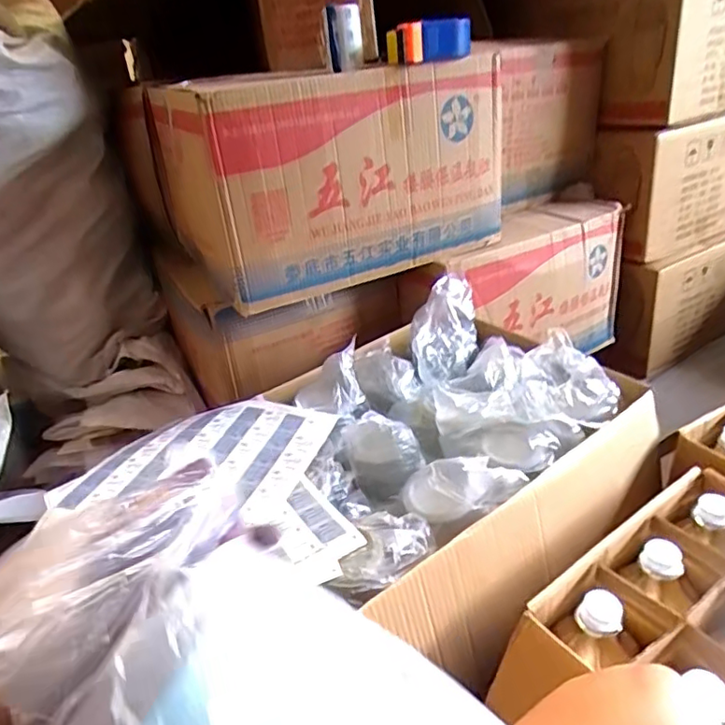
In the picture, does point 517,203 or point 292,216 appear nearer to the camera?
point 292,216

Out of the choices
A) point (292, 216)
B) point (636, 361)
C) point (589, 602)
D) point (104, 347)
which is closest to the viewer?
point (589, 602)

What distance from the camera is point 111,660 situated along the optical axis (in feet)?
0.81

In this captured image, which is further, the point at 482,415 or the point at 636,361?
the point at 636,361

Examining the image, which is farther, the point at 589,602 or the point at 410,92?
the point at 410,92

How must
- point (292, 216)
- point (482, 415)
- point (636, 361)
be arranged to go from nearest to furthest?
point (482, 415)
point (292, 216)
point (636, 361)

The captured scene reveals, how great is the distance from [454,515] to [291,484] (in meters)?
0.22

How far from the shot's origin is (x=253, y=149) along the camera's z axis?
0.99 metres

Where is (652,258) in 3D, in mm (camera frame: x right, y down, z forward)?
(742, -266, 1513)

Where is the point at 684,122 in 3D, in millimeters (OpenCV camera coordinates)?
(773, -576, 1421)

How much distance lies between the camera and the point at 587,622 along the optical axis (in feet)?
2.14

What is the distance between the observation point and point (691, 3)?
130.9 centimetres

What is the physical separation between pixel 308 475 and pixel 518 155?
938mm

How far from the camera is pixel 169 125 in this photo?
3.357 ft

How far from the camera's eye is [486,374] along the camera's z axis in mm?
936

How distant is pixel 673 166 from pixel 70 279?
4.772 ft

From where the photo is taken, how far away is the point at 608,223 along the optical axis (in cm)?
138.8

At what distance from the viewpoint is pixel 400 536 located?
65.2cm

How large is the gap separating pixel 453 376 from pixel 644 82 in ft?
3.29

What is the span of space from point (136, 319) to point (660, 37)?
139.7 cm

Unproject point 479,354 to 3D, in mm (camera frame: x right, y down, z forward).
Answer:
(201, -14, 1016)

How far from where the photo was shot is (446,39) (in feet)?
3.38

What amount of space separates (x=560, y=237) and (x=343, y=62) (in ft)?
1.99
